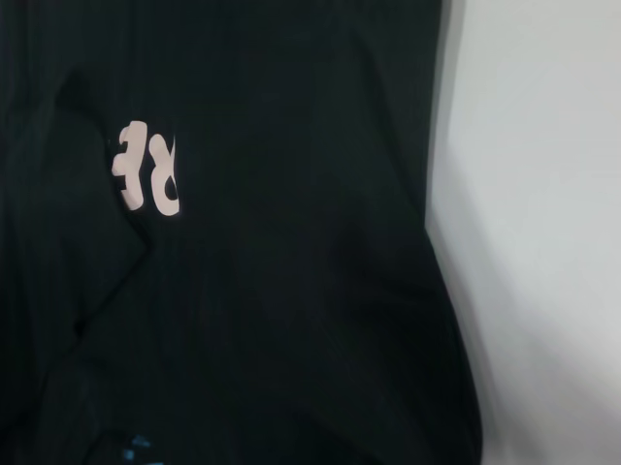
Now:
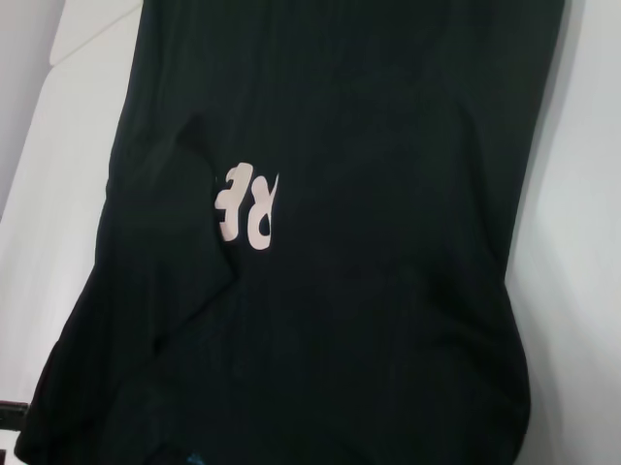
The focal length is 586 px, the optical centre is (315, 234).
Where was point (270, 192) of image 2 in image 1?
[169, 152]
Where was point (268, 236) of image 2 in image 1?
[176, 201]
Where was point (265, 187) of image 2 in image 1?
[164, 146]
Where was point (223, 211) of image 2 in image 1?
[123, 178]
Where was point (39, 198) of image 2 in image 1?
out of view
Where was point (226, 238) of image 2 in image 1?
[131, 207]
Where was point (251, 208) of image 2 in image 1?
[153, 171]
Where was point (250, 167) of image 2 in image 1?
[144, 125]
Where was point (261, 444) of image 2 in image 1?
[204, 417]
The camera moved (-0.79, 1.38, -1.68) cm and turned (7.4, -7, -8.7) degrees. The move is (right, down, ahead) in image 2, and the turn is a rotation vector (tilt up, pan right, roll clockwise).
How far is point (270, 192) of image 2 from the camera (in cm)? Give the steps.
Same point in image 1: (169, 152)
Lens distortion: small
Corrected for the turn = (169, 152) rotated by (-7.4, 7, 8.7) degrees = (252, 214)
Disparity in y = 214 - 192 = 22 px
Pixels from centre = 214 - 234 = -20 px
Depth = (focal length · move down - pixels from centre · move ahead) / disparity = (586 · 1.38 - (-20) · (-1.68)) / 22 = (808.68 - 33.6) / 22 = 775.08 / 22 = 35.2 cm
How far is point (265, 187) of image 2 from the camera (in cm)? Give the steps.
Same point in image 1: (164, 146)
Lens distortion: small
Corrected for the turn = (164, 146) rotated by (-7.4, 7, 8.7) degrees = (248, 208)
Disparity in y = 208 - 187 = 21 px
Pixels from centre = 208 - 234 = -26 px
Depth = (focal length · move down - pixels from centre · move ahead) / disparity = (586 · 1.38 - (-26) · (-1.68)) / 21 = (808.68 - 43.68) / 21 = 765 / 21 = 36.4 cm
